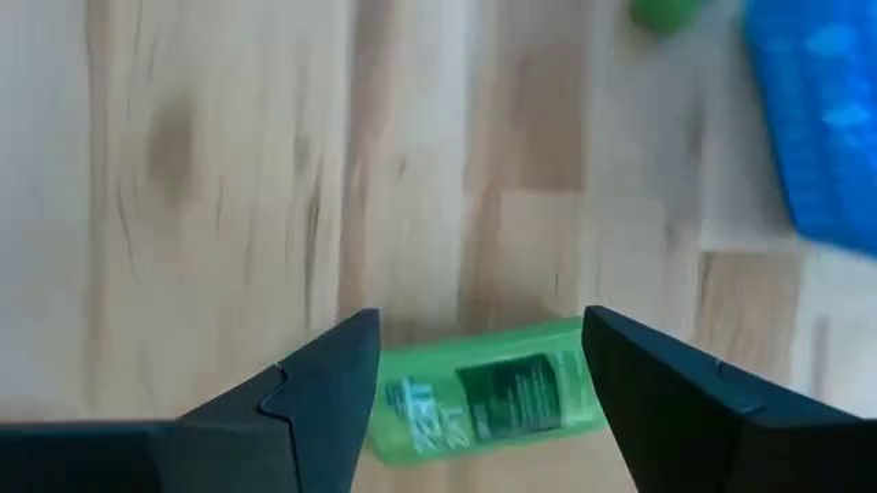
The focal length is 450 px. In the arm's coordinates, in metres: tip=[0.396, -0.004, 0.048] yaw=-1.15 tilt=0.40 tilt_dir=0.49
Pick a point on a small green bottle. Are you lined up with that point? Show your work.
Small green bottle: pixel (483, 392)
Going straight down, the gripper lands at: (480, 302)
Gap right in the image ~ 0.000 m
Gap up in the image ~ -0.025 m
Image right, in the arm's axes = (cos(yaw), sin(yaw)) = (cos(-1.15), sin(-1.15)) = (0.408, -0.913)
Image up, in the arm's axes = (-sin(yaw), cos(yaw)) = (0.913, 0.408)
Move = gap right * image right + gap up * image up = 0.000 * (0.408, -0.913) + (-0.025) * (0.913, 0.408) = (-0.023, -0.010) m
Target = tip + move = (0.396, -0.004) + (-0.023, -0.010) = (0.373, -0.014) m
Length of the move = sqrt((-0.023)**2 + (-0.010)**2) = 0.025 m
Lined up (within 0.02 m)? 0.025 >= 0.02, so no
